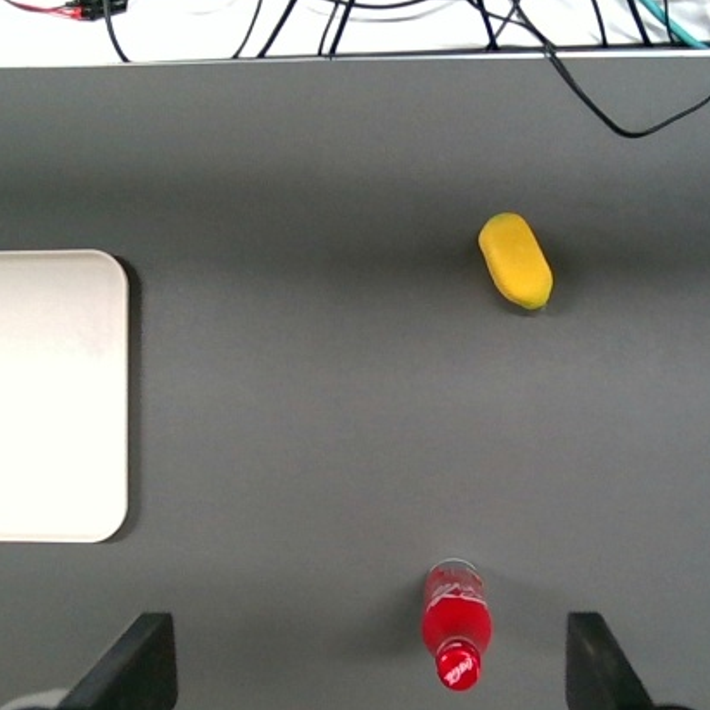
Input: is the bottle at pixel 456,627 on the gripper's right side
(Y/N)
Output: Y
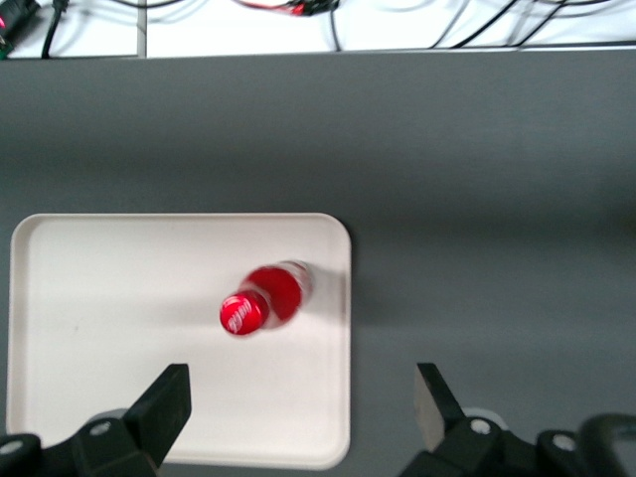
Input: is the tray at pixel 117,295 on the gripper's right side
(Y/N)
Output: N
